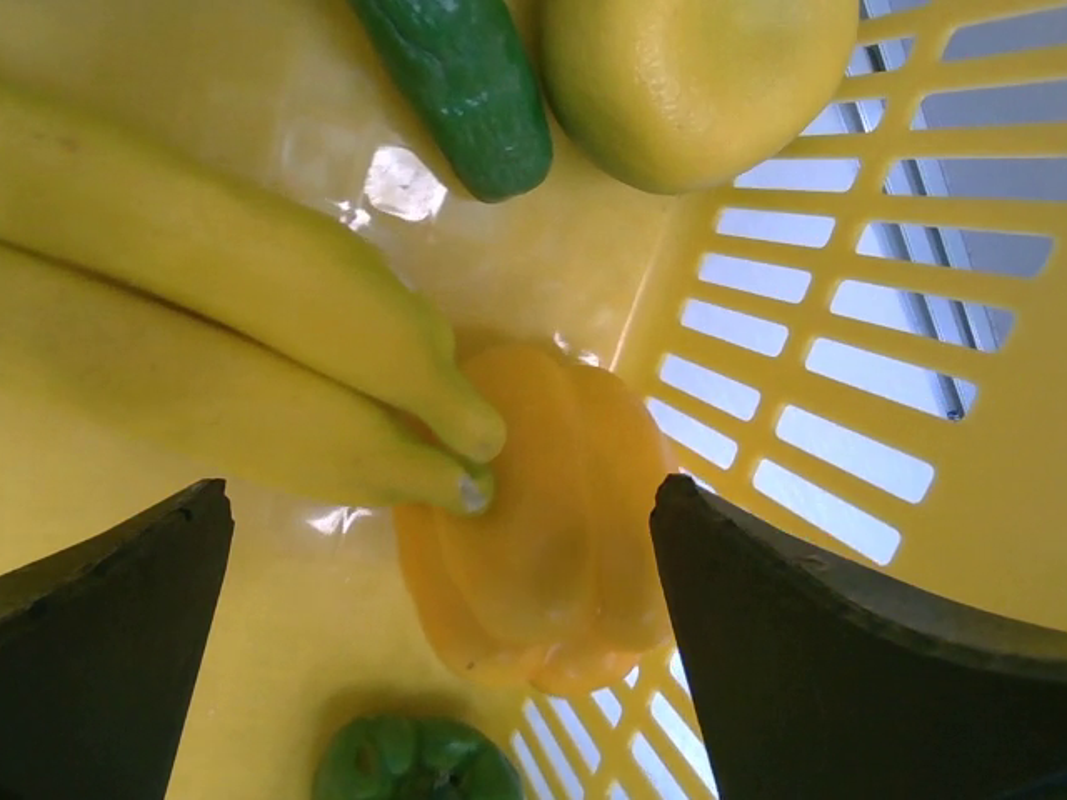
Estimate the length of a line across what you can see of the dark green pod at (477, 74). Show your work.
Actual size ≈ 2.9 cm
Edge pixels: (416, 108), (524, 48)
Size in pixels = √((524 - 416)² + (108 - 48)²) = 124 px
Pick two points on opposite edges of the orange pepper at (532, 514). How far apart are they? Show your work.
Actual size ≈ 8.6 cm
Edge pixels: (529, 683), (536, 345)
Size in pixels = √((536 - 529)² + (683 - 345)²) = 338 px
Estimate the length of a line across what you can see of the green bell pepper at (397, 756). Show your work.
Actual size ≈ 6.4 cm
Edge pixels: (324, 756), (507, 756)
Size in pixels = 507 - 324 = 183 px
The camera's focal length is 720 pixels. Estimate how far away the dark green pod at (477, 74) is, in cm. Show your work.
Depth = focal length × actual size / size in pixels = 720 × 2.9 / 124 = 16.8 cm
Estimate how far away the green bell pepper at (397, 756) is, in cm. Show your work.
Depth = focal length × actual size / size in pixels = 720 × 6.4 / 183 = 25.2 cm
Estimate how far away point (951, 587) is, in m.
0.134
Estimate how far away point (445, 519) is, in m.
0.172
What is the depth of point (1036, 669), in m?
0.052
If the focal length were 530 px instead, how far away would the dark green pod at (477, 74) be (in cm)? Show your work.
Depth = focal length × actual size / size in pixels = 530 × 2.9 / 124 = 12.4 cm
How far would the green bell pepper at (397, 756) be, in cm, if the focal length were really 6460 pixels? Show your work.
Depth = focal length × actual size / size in pixels = 6460 × 6.4 / 183 = 225.9 cm
